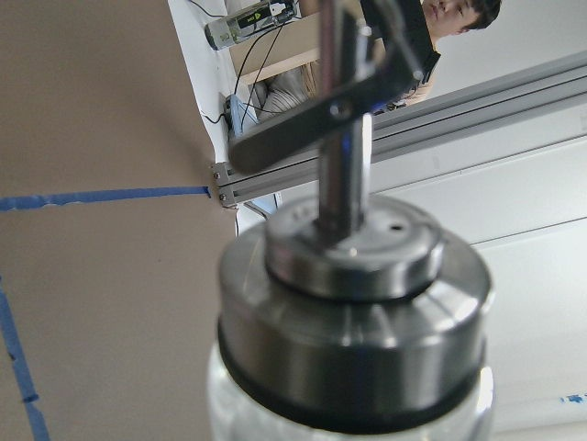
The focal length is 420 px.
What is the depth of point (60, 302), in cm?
31.2
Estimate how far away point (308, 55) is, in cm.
124.1
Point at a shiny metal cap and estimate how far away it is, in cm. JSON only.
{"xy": [382, 363], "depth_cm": 13.0}
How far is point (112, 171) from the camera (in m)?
0.411
